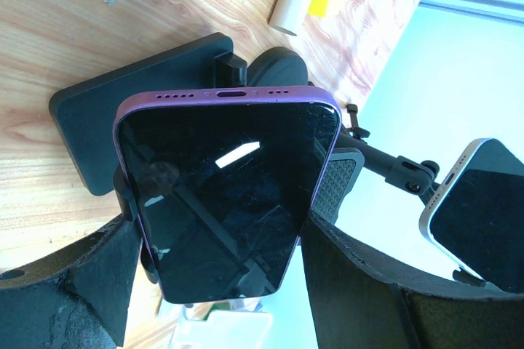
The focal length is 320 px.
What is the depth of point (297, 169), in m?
0.112
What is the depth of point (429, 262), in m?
0.572
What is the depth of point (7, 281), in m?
0.065
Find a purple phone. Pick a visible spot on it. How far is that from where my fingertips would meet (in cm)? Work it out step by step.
Where the fingertips would meet: at (222, 214), depth ~ 14.9 cm
Purple phone: at (225, 148), depth ~ 10.4 cm
Ahead = object depth - fingertip depth = 10.4 - 14.9 = -4.5 cm
Right of the fingertips ~ 0.1 cm
Down from the fingertips ~ -2.7 cm
Straight-line distance = sqrt(ahead**2 + right**2 + down**2) = sqrt((-4.5)**2 + 0.1**2 + (-2.7)**2) = 5.2 cm
